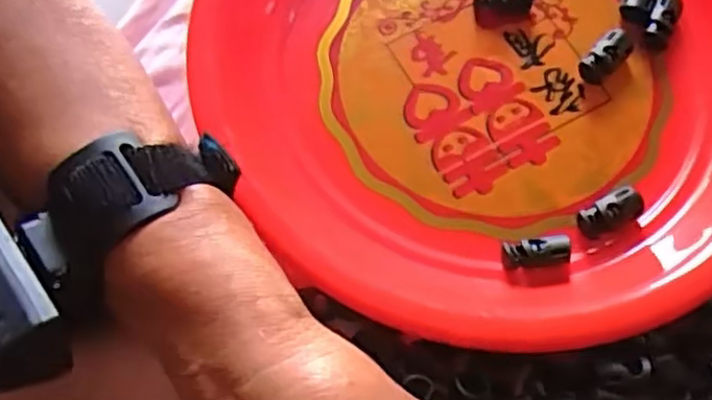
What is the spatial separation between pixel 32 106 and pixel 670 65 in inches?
10.79

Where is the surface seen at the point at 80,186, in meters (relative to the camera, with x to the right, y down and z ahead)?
(-0.091, -0.004, 0.240)

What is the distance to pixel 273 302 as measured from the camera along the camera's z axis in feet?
0.720

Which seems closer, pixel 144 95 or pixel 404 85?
pixel 144 95

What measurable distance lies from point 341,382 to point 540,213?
13.8cm

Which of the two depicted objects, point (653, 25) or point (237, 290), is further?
point (653, 25)

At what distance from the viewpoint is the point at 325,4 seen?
338 mm

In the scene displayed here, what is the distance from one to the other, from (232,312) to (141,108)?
0.092 metres

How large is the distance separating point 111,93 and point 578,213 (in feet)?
0.623

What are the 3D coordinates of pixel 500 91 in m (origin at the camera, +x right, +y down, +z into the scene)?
(0.065, -0.049, 0.321)

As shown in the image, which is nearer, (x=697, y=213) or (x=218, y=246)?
(x=218, y=246)

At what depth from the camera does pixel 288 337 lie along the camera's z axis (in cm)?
21.3

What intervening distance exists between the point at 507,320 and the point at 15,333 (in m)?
0.169

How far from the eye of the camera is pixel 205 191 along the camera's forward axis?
9.76 inches

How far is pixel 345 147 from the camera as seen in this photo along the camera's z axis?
0.314 metres

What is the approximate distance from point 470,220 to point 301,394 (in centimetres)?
13.0

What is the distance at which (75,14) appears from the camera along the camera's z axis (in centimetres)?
27.6

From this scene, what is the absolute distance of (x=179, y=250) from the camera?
0.755ft

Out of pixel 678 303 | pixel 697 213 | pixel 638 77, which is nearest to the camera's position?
pixel 678 303

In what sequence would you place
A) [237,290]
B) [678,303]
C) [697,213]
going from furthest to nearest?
[697,213] > [678,303] > [237,290]

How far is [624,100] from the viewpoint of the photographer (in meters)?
0.321

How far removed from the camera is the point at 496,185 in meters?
0.306

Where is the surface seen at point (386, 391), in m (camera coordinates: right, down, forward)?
(0.009, 0.056, 0.208)
